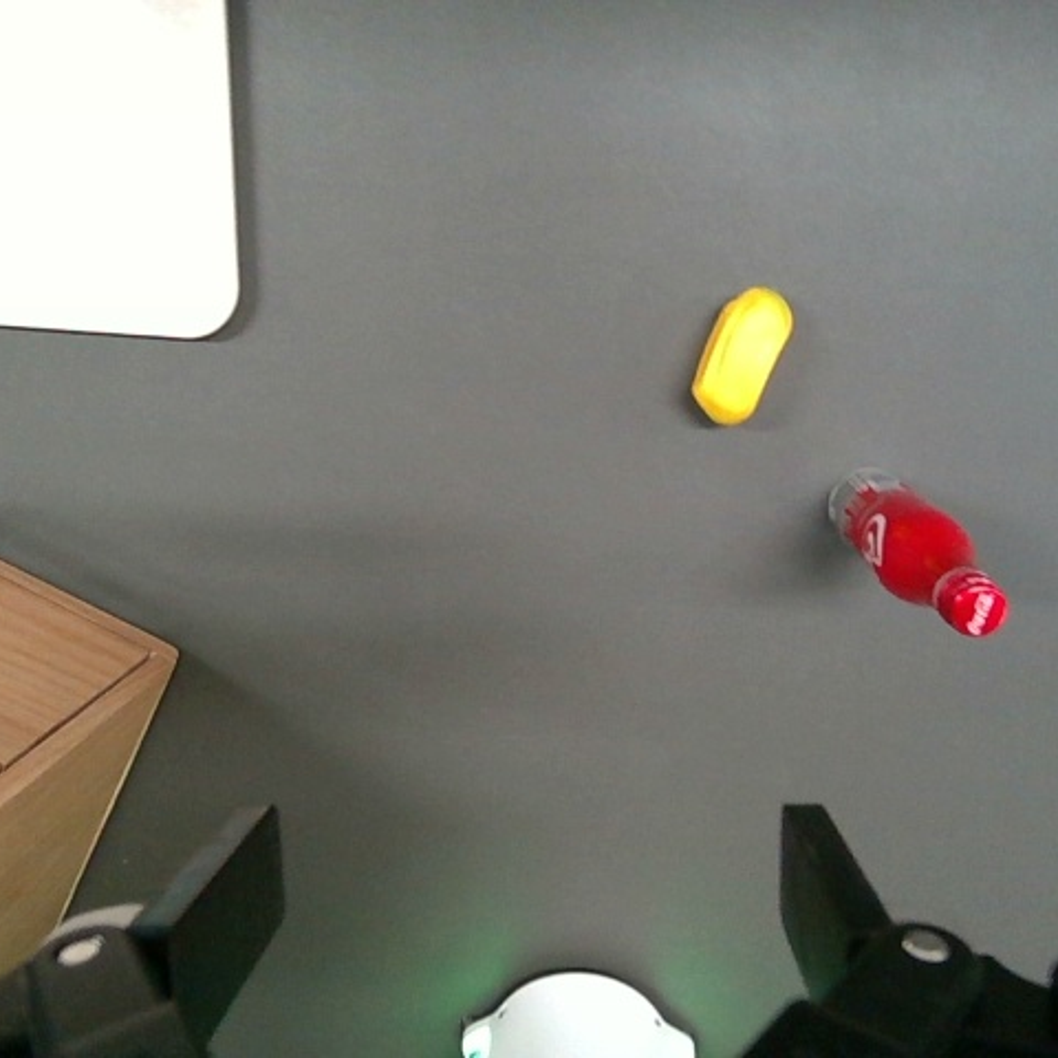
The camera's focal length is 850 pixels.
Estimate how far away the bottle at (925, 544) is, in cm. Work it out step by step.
Actual span: about 5.1 cm
Edges: (892, 592), (946, 515)
Span in pixels = sqrt((946 - 892)^2 + (592 - 515)^2) = 94 px
Distance = focal length * actual span / span in pixels = 850 * 5.1 / 94 = 46.1 cm
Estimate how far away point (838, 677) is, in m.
0.59
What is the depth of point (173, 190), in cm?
50.8
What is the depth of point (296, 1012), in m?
0.68
